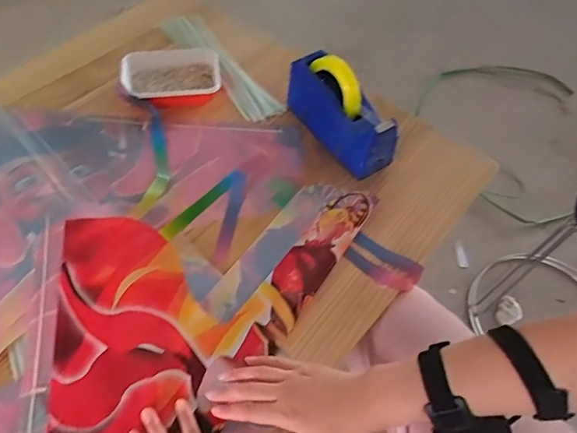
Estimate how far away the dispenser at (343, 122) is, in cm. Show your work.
Opposite edges: (293, 61), (390, 162)
Physical size: about 21.9 cm
Size in the image = sqrt((390 - 293)^2 + (162 - 61)^2) = 140 px
Focal length: about 450 px
Depth = focal length * physical size / size in the image = 450 * 21.9 / 140 = 70.4 cm
